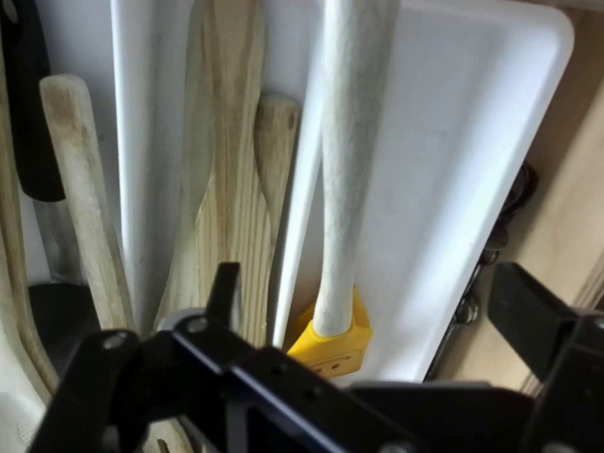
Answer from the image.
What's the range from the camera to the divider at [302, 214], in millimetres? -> 242
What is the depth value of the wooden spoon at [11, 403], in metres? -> 0.258
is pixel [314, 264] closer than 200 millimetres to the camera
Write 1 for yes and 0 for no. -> 0
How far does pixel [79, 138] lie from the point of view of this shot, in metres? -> 0.219
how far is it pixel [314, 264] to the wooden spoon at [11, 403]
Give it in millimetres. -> 197
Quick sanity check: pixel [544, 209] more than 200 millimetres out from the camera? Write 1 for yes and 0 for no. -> 1
